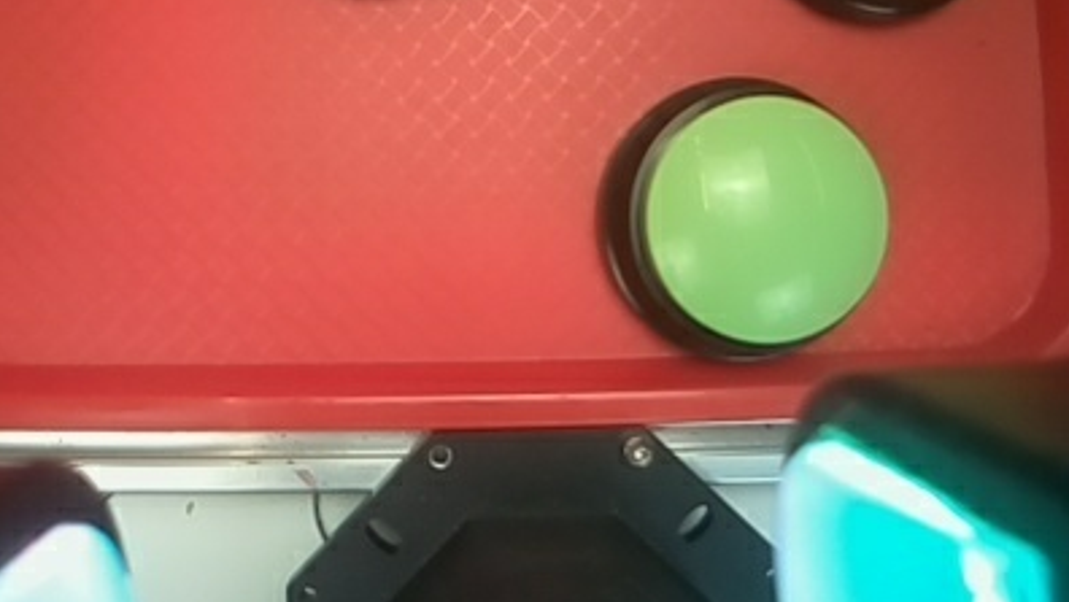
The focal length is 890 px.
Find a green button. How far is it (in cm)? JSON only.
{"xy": [765, 222], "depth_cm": 24.9}
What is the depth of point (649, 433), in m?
0.270
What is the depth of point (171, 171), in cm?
28.4
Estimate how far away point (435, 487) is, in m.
0.265
